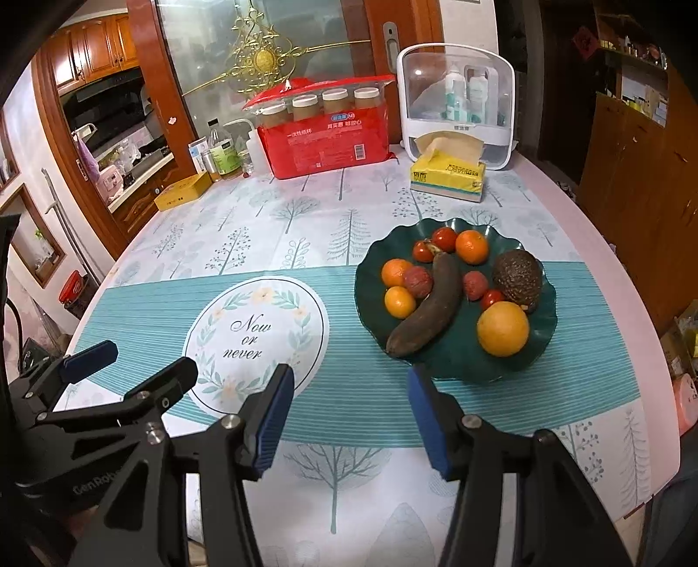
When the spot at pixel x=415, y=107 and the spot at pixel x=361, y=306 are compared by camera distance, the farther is the spot at pixel x=415, y=107.
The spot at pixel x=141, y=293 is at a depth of 15.9 in.
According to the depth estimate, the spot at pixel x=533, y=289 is 9.1 in from the camera.
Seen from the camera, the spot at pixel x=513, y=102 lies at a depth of 14.2 in.
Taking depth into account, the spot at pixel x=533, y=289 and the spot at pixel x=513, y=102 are 17.6 in apart.
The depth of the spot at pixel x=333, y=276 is 13.8 in.
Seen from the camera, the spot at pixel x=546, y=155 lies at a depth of 81.3 in.
